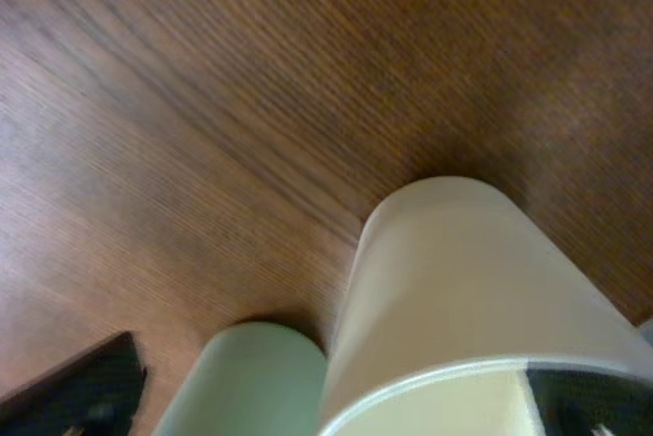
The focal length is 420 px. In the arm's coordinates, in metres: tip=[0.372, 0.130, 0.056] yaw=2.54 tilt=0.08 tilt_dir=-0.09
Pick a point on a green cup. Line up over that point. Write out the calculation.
Green cup: at (255, 378)
Going straight down, the gripper lands at: (349, 213)
Error right in the picture ≈ -0.033 m
Error up in the picture ≈ -0.058 m
Picture right, in the arm's axes = (cos(yaw), sin(yaw)) = (cos(2.54), sin(2.54)) = (-0.824, 0.566)
Picture up, in the arm's axes = (-sin(yaw), cos(yaw)) = (-0.566, -0.824)
Move = error right × picture right + error up × picture up = -0.033 × (-0.824, 0.566) + (-0.058) × (-0.566, -0.824) = (0.060, 0.029) m
Goal = tip + move = (0.372, 0.130) + (0.060, 0.029) = (0.432, 0.159) m
Distance to move = √(0.060² + 0.029²) = 0.067 m
Lined up already (within 0.02 m)? 0.067 ≥ 0.02, so no
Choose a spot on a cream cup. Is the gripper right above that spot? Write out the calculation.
Cream cup: at (468, 292)
Going straight down, the gripper lands at: (349, 213)
Error right in the picture ≈ 0.026 m
Error up in the picture ≈ 0.020 m (measured parallel to the ground, though from here the point appears below the landing spot)
Picture right, in the arm's axes = (cos(yaw), sin(yaw)) = (cos(2.54), sin(2.54)) = (-0.824, 0.566)
Picture up, in the arm's axes = (-sin(yaw), cos(yaw)) = (-0.566, -0.824)
Move = error right × picture right + error up × picture up = 0.026 × (-0.824, 0.566) + 0.020 × (-0.566, -0.824) = (-0.033, -0.002) m
Goal = tip + move = (0.372, 0.130) + (-0.033, -0.002) = (0.339, 0.128) m
Distance to move = √((-0.033)² + (-0.002)²) = 0.033 m
Lined up (within 0.02 m)? 0.033 ≥ 0.02, so no
